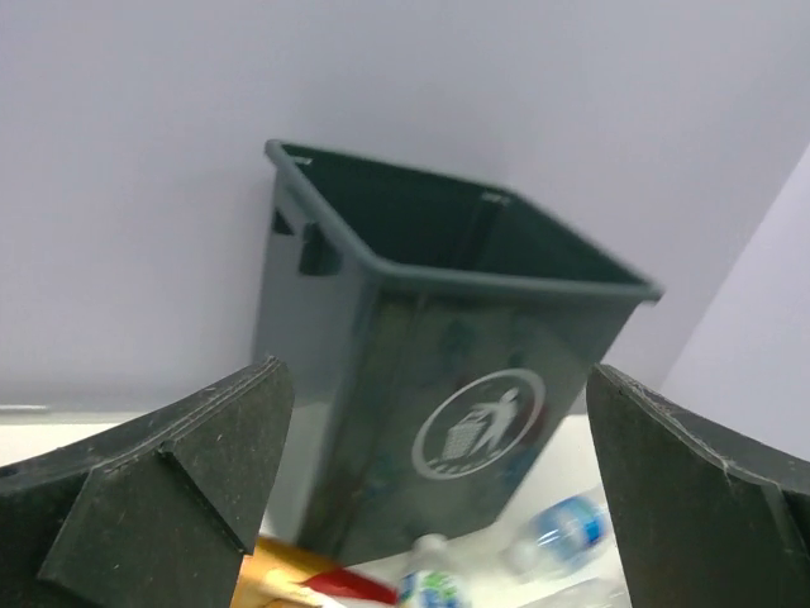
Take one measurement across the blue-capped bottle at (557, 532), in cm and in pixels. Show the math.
Real size ~ 8.3 cm
Opposite edges: (546, 509), (576, 570)
Size in pixels = sqrt((576 - 546)**2 + (570 - 509)**2) = 68 px
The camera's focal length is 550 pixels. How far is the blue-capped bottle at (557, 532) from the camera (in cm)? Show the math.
Distance = focal length * real size / size in pixels = 550 * 8.3 / 68 = 67.1 cm
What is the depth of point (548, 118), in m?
0.660
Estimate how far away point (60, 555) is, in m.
0.064
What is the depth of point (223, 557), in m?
0.108
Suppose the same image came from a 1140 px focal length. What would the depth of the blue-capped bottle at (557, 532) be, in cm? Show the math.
Distance = focal length * real size / size in pixels = 1140 * 8.3 / 68 = 139.1 cm
